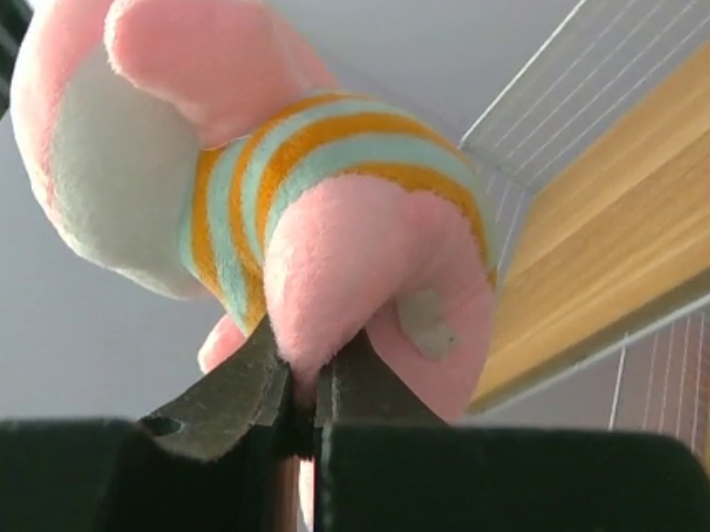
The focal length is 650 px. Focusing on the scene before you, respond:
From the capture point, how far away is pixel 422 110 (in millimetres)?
735

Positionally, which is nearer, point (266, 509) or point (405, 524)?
point (405, 524)

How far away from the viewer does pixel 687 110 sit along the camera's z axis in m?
0.324

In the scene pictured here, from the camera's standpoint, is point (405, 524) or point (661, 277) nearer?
point (405, 524)

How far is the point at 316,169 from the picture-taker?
0.402ft

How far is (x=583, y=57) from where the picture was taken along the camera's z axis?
0.411m

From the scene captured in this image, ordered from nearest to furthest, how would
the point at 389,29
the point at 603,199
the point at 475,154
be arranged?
the point at 603,199
the point at 475,154
the point at 389,29

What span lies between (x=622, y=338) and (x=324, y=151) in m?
0.198

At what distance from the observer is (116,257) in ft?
0.513

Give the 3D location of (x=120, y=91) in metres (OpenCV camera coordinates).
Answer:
(-0.053, -0.039, 0.143)

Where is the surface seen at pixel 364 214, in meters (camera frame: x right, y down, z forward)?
(0.002, -0.009, 0.114)

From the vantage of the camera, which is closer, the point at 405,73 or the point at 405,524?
the point at 405,524

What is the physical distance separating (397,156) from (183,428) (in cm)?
7.1

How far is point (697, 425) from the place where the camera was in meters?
0.441

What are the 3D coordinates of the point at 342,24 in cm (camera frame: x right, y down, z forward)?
(-1.3, -25.2, 66.4)

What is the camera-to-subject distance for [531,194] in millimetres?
495

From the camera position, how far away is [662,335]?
0.469 m

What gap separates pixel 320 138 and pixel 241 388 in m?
0.058

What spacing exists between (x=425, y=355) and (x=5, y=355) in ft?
2.020

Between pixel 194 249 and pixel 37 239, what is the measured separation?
0.600m

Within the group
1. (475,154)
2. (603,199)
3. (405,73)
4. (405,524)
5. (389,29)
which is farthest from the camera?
(405,73)

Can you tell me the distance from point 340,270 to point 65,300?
0.624 meters

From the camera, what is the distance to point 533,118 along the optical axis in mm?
456
